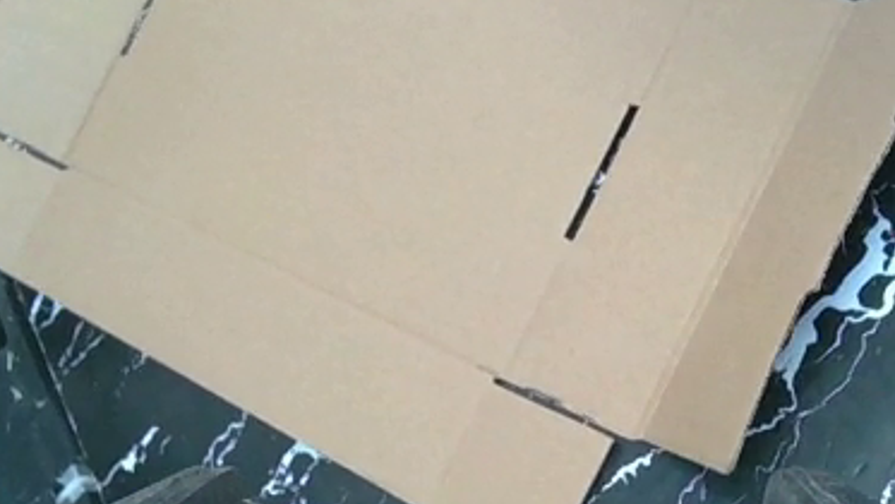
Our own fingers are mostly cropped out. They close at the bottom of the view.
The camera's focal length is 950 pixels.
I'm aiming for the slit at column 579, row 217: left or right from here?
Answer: Right
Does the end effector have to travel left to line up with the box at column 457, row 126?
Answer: Yep
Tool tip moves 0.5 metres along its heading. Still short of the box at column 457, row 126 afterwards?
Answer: Nope
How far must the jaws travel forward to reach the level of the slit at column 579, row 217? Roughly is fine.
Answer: About 20 centimetres
